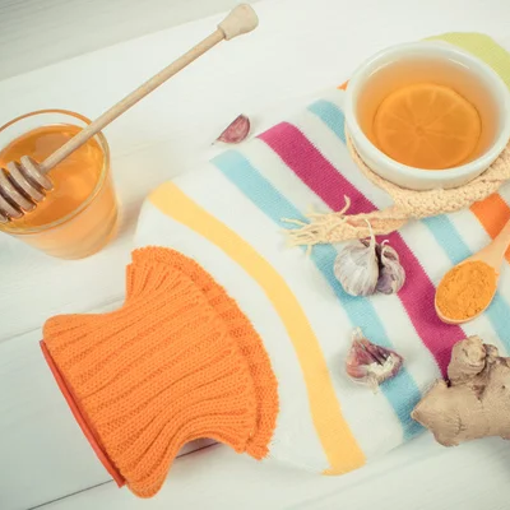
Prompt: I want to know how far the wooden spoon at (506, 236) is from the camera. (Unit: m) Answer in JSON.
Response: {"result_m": 0.420}

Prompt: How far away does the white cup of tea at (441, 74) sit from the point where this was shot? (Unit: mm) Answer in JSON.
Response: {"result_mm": 405}

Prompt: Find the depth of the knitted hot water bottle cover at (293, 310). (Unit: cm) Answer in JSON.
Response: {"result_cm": 41.5}

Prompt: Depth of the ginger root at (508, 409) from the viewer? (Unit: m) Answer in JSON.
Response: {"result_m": 0.383}

